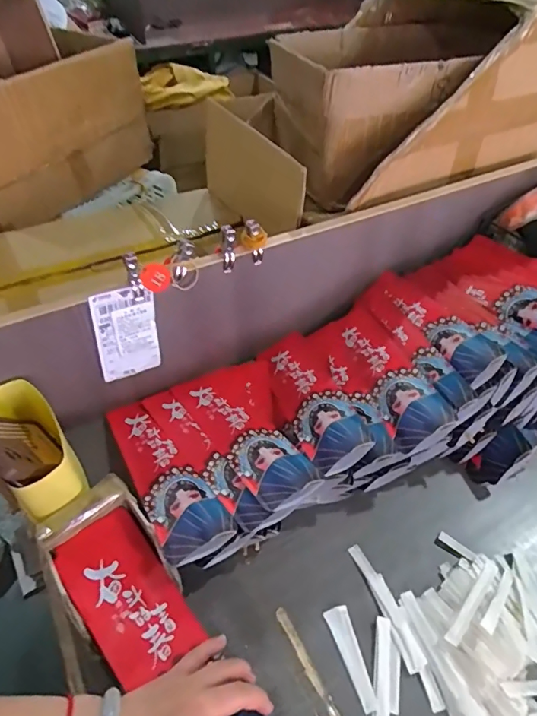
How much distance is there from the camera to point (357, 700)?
44.3cm

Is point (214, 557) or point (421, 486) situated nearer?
point (214, 557)

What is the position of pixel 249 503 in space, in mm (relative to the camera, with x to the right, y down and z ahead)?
(-20, 157, 509)

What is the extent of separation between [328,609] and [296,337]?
384 millimetres

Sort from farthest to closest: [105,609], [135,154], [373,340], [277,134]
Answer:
1. [135,154]
2. [277,134]
3. [373,340]
4. [105,609]

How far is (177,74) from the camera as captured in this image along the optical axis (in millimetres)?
2052

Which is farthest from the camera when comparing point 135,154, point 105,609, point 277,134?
point 135,154

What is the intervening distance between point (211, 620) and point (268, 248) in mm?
440

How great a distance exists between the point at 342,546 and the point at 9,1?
42.18 inches

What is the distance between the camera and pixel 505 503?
59.9cm

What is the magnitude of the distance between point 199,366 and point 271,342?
117mm

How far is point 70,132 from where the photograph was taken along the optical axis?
945mm

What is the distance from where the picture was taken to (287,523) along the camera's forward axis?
562mm

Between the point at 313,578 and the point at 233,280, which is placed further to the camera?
the point at 233,280

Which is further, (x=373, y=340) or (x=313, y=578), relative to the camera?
(x=373, y=340)

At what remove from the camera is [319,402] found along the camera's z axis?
0.60m

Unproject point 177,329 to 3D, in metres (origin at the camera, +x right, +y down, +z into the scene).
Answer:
(-0.121, -0.038, 0.627)

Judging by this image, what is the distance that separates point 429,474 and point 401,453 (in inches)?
4.02

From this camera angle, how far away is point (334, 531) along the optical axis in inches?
22.03

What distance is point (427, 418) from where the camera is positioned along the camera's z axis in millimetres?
543

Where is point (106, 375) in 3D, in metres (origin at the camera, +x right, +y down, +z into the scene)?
(-0.210, 0.023, 0.611)

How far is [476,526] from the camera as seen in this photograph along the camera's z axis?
57.3 centimetres

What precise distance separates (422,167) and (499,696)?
677 millimetres
